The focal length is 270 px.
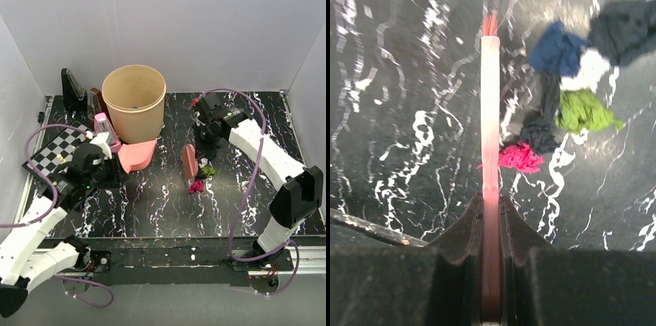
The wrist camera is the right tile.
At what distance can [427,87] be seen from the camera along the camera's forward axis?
30.1 cm

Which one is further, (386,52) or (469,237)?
(386,52)

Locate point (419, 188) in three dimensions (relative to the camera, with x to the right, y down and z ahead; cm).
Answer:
(-10.1, 3.5, 36.4)

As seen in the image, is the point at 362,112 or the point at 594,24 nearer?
the point at 594,24

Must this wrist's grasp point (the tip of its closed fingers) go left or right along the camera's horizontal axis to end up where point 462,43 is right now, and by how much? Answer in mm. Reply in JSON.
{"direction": "left", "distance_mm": 32}

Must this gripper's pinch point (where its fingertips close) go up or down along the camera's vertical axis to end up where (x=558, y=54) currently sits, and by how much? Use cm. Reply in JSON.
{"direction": "up", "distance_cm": 12.4}

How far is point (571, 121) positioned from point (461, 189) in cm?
16.6

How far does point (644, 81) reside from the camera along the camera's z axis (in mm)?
257

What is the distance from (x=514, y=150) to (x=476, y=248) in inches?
9.17

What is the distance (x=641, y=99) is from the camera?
264 mm

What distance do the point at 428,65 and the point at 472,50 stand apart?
2.11 inches

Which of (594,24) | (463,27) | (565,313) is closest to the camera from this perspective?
(565,313)

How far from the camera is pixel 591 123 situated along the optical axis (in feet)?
0.883

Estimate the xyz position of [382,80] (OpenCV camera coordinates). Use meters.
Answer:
(-0.128, -0.095, 0.308)

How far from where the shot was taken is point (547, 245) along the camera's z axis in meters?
0.082

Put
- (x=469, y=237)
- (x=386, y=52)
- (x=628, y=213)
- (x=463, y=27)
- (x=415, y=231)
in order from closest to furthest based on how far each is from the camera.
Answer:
(x=469, y=237), (x=463, y=27), (x=386, y=52), (x=628, y=213), (x=415, y=231)

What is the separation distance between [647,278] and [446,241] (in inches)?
2.43

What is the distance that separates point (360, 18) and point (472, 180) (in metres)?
0.219

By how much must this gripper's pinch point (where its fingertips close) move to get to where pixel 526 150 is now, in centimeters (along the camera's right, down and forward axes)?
(3.8, -3.5, 15.2)

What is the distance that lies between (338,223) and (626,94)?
17.74 inches

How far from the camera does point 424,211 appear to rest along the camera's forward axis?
1.250 ft

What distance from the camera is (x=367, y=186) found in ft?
1.250

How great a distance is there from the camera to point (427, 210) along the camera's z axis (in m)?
0.379

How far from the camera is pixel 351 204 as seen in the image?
402 millimetres

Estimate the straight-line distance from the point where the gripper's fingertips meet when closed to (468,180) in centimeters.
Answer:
19.7

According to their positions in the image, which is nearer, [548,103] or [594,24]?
[594,24]

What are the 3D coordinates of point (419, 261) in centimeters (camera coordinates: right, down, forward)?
(-0.9, 1.2, 3.2)
